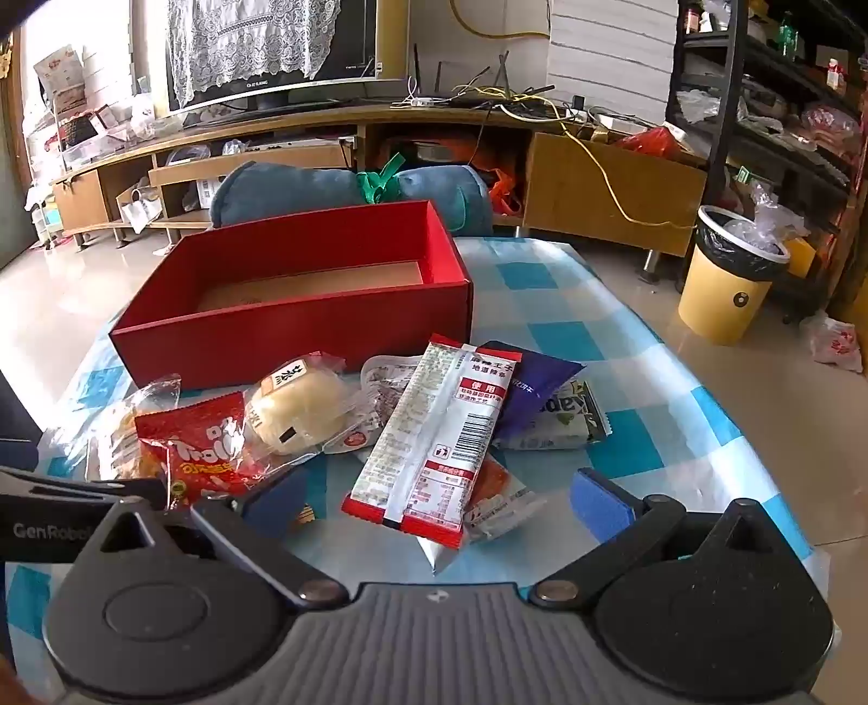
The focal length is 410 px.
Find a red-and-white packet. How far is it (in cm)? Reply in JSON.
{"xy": [414, 486], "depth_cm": 19.3}
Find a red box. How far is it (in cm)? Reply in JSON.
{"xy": [359, 258], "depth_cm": 42.2}
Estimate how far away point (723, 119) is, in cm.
62.1
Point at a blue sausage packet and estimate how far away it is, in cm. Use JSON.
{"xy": [537, 375], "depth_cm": 24.6}
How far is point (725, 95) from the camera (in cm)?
58.5
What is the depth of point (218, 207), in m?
0.381
